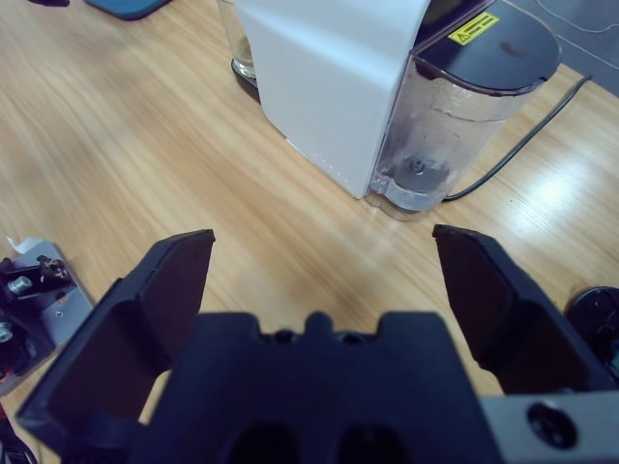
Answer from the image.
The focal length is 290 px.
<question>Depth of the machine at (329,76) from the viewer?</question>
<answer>23 centimetres.</answer>
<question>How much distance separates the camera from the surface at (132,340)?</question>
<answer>8 centimetres.</answer>
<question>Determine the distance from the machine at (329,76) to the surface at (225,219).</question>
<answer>17 centimetres.</answer>
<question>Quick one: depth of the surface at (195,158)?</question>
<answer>34 centimetres.</answer>
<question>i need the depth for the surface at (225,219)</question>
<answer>31 centimetres.</answer>
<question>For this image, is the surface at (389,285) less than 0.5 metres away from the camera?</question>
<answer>Yes.</answer>
